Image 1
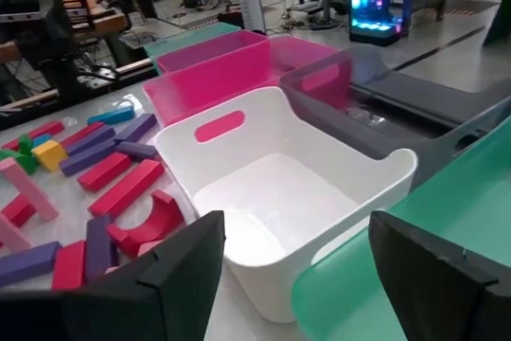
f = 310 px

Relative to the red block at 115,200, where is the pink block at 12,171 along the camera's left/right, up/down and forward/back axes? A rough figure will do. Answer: left by 4 inches / up by 1 inch / back by 0 inches
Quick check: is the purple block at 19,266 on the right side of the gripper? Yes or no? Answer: no
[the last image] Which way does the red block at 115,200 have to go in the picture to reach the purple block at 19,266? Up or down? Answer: down
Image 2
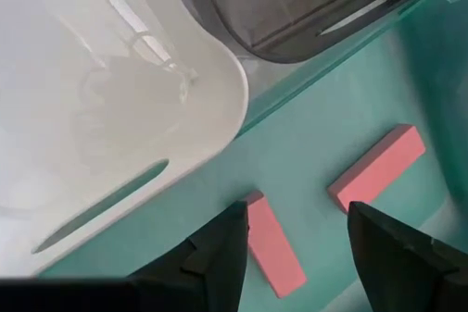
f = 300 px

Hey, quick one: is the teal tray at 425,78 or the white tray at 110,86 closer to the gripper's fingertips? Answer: the white tray
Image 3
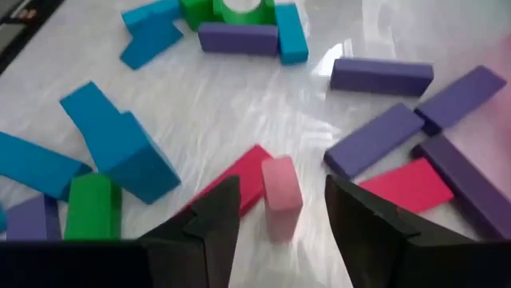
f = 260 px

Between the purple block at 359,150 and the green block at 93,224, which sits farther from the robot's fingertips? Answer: the green block
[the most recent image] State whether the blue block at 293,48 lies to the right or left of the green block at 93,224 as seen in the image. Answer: right
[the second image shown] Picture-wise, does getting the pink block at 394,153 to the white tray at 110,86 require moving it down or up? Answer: up
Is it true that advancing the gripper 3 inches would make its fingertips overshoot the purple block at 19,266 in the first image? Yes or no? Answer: no
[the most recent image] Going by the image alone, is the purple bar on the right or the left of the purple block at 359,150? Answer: right
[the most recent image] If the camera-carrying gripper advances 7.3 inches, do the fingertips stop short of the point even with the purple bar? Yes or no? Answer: no
